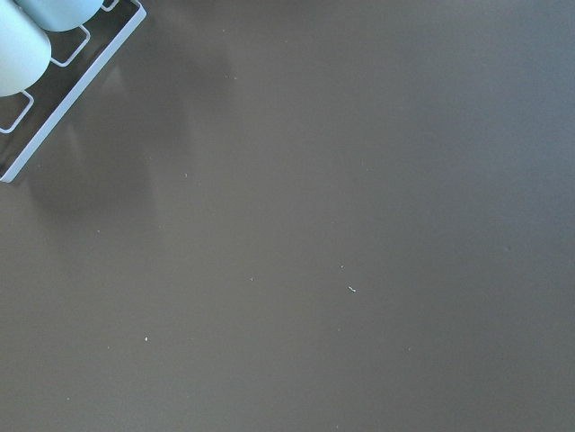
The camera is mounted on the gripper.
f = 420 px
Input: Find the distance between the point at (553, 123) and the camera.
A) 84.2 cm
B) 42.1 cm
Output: B)
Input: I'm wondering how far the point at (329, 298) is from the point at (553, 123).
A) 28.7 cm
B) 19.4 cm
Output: A)
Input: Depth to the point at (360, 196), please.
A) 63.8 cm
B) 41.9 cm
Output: B)
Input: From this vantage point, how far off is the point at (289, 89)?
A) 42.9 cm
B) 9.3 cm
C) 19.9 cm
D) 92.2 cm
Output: A)
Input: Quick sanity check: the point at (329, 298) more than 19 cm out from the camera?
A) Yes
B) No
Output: A)
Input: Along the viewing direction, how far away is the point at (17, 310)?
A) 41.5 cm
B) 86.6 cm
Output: A)
